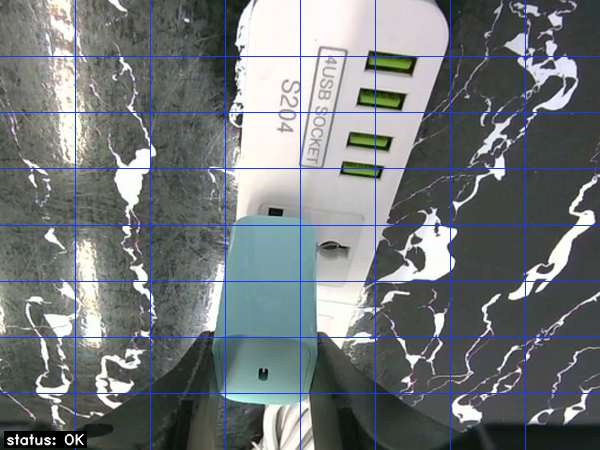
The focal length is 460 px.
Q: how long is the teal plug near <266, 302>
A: 0.056 meters
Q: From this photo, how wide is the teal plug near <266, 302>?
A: 0.026 meters
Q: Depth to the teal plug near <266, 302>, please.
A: 0.125 meters
